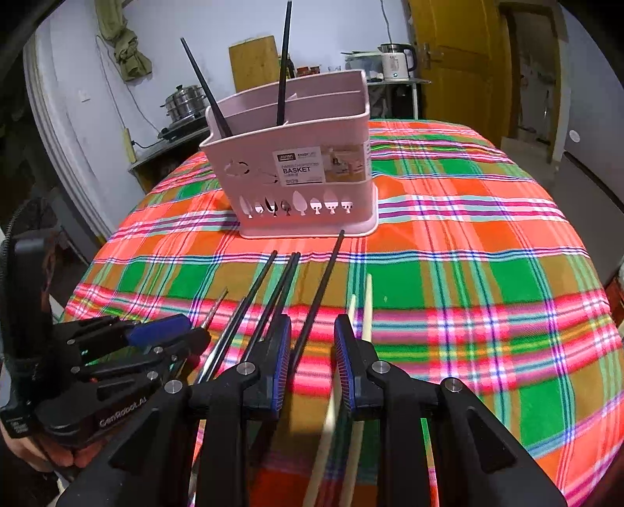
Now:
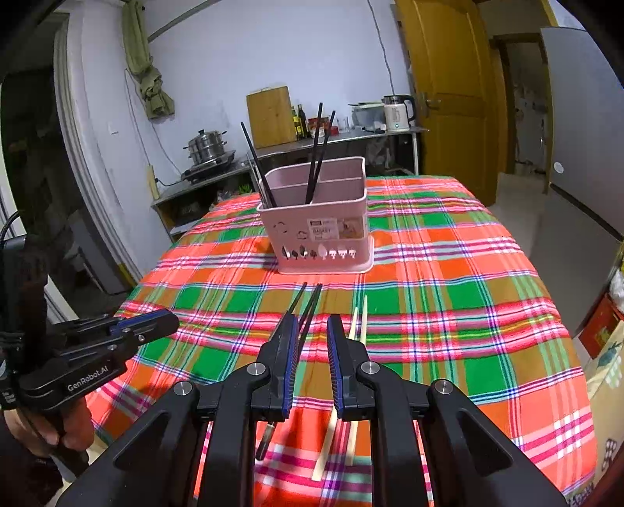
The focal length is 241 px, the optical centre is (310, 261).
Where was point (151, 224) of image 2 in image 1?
[130, 189]
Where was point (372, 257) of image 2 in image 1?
[377, 212]
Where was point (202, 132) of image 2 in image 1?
[180, 87]
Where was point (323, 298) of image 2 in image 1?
[300, 276]
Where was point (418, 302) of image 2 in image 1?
[452, 288]
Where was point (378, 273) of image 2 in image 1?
[387, 237]
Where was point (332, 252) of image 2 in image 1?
[315, 204]
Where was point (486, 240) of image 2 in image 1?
[527, 201]
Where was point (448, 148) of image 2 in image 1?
[450, 103]
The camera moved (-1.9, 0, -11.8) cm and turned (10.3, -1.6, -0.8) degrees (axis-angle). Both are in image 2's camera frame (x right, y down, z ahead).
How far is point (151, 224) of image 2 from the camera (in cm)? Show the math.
In image 1: (130, 189)
Lens distortion: too large to triangulate
Depth by eye ≈ 129.9 cm
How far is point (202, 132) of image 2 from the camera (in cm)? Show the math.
In image 1: (180, 87)
Lens distortion: too large to triangulate
Depth by eye ≈ 129.1 cm
